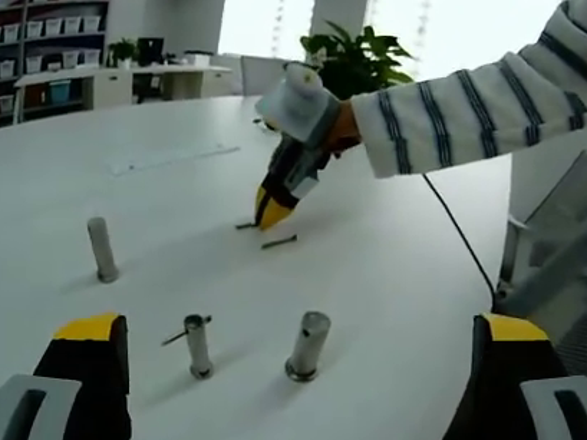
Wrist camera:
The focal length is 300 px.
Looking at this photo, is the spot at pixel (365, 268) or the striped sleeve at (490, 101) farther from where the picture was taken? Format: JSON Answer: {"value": "spot at pixel (365, 268)"}
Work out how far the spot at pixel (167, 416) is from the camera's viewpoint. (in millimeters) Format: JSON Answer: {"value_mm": 169}
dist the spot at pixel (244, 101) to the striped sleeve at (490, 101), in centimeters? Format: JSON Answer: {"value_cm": 113.4}
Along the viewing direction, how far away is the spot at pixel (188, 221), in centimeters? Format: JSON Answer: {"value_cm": 38.6}
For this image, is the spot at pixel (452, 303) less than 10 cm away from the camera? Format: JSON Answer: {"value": false}
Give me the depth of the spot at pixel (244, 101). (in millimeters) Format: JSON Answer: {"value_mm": 1233}
